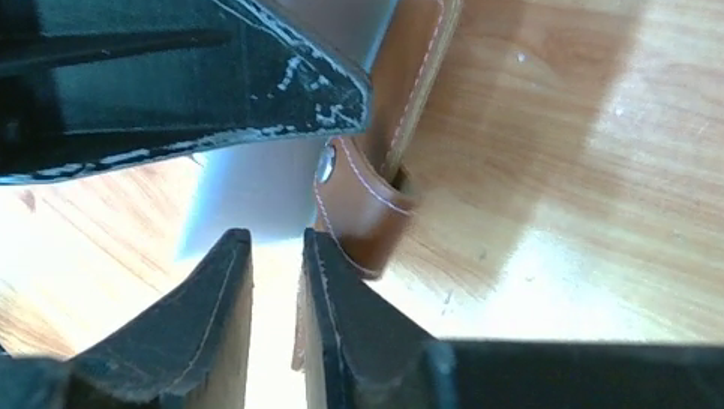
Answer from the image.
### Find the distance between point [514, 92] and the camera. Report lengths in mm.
I'd say 189 millimeters.

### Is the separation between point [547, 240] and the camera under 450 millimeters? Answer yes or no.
yes

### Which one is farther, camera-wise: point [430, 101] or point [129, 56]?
Point [430, 101] lies farther out.

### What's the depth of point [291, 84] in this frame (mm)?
The depth is 132 millimeters.

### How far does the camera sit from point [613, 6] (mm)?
Close to 171 millimeters.

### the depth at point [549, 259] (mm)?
I'd say 188 millimeters.

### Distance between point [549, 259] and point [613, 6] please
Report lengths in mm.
approx 69 millimeters

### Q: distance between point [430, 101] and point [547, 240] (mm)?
54 millimeters or so.

